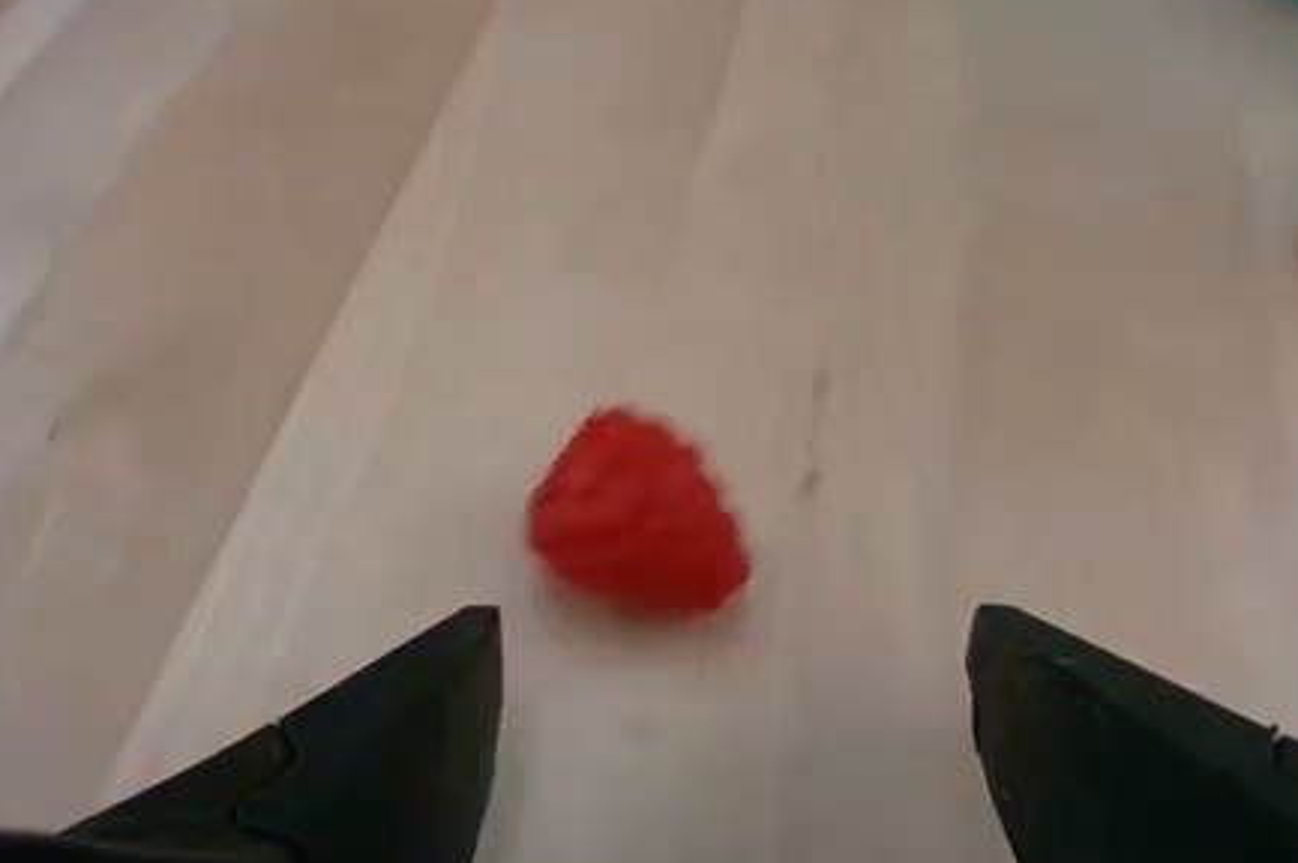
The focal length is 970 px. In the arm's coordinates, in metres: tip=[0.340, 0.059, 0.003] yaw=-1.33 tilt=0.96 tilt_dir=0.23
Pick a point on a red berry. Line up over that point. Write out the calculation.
Red berry: pixel (637, 507)
Where the gripper would land: (709, 699)
Offset right in the image ≈ -0.009 m
Offset up in the image ≈ 0.017 m
Image right, in the arm's axes = (cos(yaw), sin(yaw)) = (cos(-1.33), sin(-1.33)) = (0.238, -0.971)
Image up, in the arm's axes = (-sin(yaw), cos(yaw)) = (0.971, 0.238)
Move = offset right × image right + offset up × image up = -0.009 × (0.238, -0.971) + 0.017 × (0.971, 0.238) = (0.014, 0.013) m
Target = tip + move = (0.340, 0.059) + (0.014, 0.013) = (0.354, 0.072) m
Distance to move = √(0.014² + 0.013²) = 0.019 m
Lined up already (within 0.02 m)? 0.019 < 0.02, so yes
